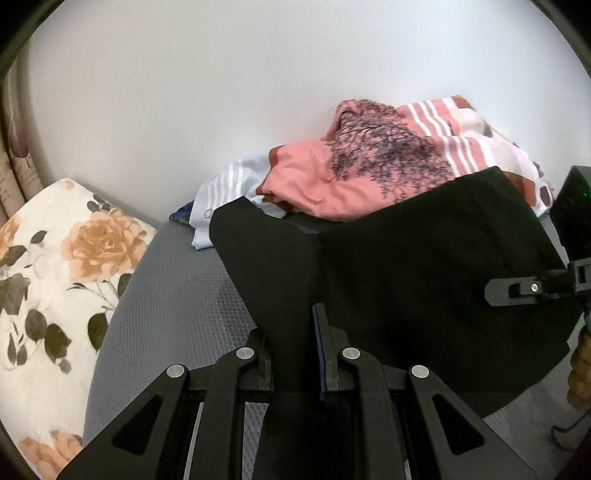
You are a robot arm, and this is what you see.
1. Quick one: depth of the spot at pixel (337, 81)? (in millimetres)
The depth is 293 millimetres.
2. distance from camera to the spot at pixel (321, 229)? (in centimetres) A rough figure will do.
The camera is 32 centimetres from the spot at pixel (321, 229).
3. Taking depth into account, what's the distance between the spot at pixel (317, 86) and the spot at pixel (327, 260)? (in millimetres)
Approximately 301 millimetres.
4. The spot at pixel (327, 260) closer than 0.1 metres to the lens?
nope
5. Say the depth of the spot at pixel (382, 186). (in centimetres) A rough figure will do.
Depth: 26 centimetres.
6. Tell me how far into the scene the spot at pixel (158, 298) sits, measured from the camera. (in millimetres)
252 millimetres.
